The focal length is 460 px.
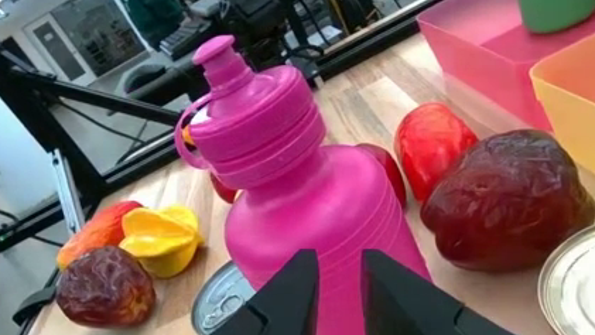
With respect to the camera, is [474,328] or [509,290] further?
[509,290]

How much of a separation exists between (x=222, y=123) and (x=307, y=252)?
0.067 metres

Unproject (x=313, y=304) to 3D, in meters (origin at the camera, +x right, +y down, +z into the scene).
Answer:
(0.003, 0.024, 0.078)

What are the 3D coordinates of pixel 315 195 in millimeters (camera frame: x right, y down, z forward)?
(7, 10, 166)

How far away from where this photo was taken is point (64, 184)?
708mm

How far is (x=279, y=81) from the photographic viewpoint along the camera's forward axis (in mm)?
159

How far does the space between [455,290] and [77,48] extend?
4.983m

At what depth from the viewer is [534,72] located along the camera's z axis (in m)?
0.321

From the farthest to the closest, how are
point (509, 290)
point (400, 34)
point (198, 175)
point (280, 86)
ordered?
point (400, 34) → point (198, 175) → point (509, 290) → point (280, 86)

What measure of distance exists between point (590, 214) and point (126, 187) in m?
0.689

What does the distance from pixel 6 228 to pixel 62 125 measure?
8.98 inches

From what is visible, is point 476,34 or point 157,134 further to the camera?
point 157,134

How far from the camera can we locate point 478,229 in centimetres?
24.9

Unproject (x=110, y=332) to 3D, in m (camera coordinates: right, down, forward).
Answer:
(-0.175, 0.155, 0.421)

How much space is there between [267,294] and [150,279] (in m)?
0.374

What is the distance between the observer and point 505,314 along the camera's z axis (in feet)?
0.822

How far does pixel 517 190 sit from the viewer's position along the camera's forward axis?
242mm

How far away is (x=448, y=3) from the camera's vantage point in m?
0.553

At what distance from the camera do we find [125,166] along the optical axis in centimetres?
81.4

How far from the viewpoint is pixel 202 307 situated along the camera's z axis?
13.12 inches

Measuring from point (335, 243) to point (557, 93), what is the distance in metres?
0.208

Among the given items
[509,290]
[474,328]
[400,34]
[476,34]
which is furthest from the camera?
[400,34]
